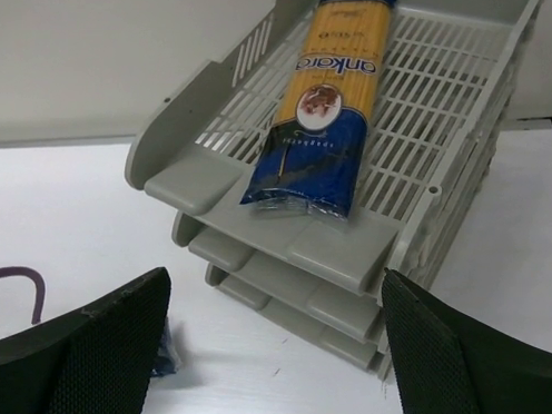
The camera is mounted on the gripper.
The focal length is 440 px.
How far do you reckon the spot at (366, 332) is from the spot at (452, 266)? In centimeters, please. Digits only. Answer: 20.7
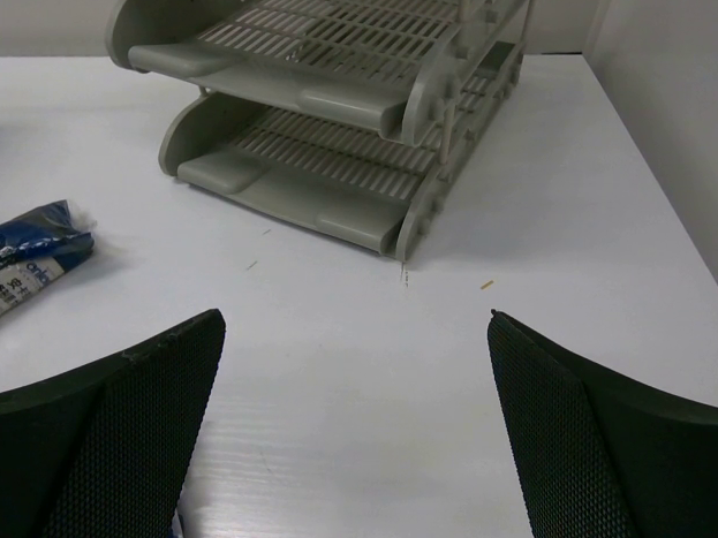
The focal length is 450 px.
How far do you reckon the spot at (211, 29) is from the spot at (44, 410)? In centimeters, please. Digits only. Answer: 39.1
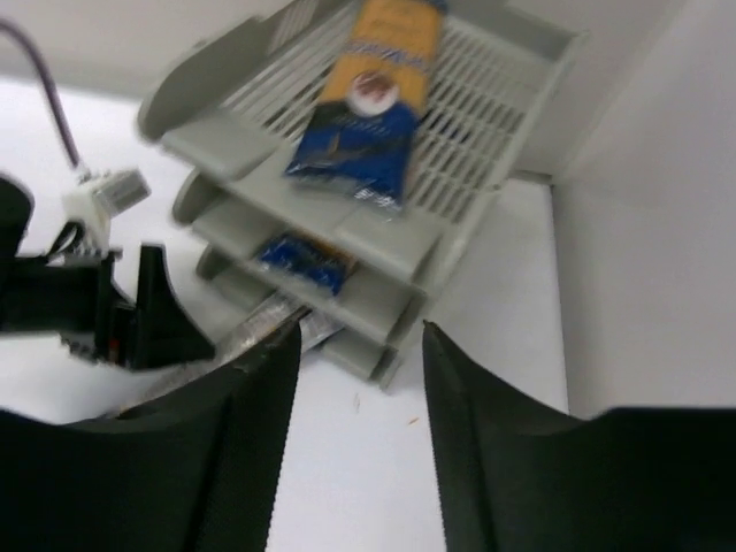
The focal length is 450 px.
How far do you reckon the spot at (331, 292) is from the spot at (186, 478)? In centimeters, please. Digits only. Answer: 31.4
